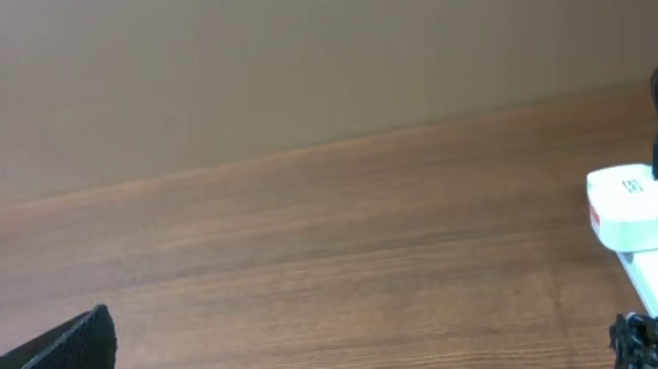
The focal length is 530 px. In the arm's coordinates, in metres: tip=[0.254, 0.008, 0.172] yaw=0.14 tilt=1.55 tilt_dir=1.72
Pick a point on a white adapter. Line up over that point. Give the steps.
White adapter: pixel (653, 213)
Spot straight below the gripper: below the image
Offset right in the image ≈ 0.143 m
Offset up in the image ≈ 0.195 m
Image right, in the arm's axes = (cos(yaw), sin(yaw)) = (cos(0.14), sin(0.14)) = (0.990, 0.140)
Image up, in the arm's axes = (-sin(yaw), cos(yaw)) = (-0.140, 0.990)
Move = offset right × image right + offset up × image up = 0.143 × (0.990, 0.140) + 0.195 × (-0.140, 0.990) = (0.114, 0.213) m
Goal = tip + move = (0.254, 0.008) + (0.114, 0.213) = (0.368, 0.221) m
Length of the move = √(0.114² + 0.213²) = 0.242 m
Lined up to begin with (within 0.02 m)? 0.242 ≥ 0.02, so no
